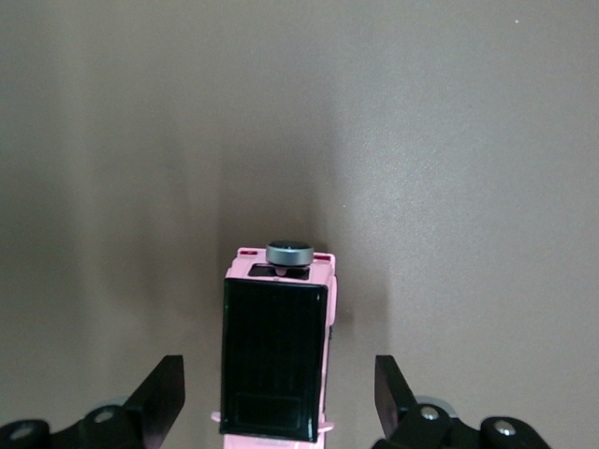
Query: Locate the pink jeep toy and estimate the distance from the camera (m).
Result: (278, 359), 0.148 m
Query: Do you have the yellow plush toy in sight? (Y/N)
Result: N
